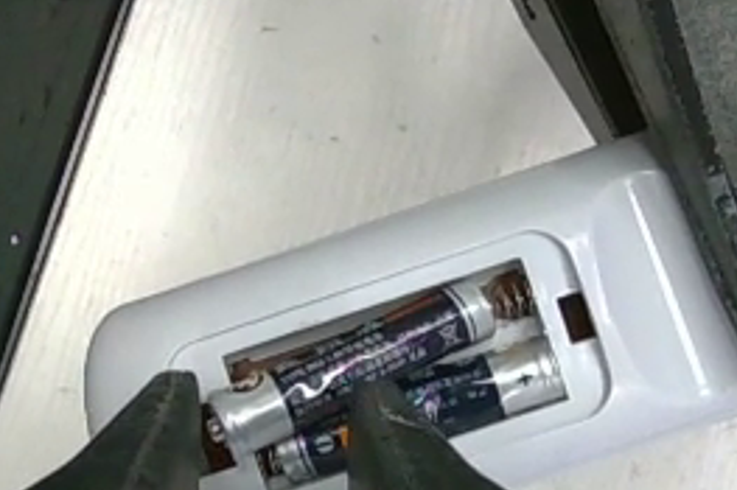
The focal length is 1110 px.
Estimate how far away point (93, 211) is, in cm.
33.7
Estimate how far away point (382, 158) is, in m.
0.342
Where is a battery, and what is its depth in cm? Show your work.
Pixel: (306, 387)
Opposite edges: (221, 430), (522, 280)
Apparent size = sqrt((522 - 221)^2 + (430 - 280)^2) = 336 px
Physical size: about 4.8 cm
Depth = focal length * physical size / apparent size = 1110 * 4.8 / 336 = 15.9 cm
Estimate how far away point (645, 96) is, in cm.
15.2
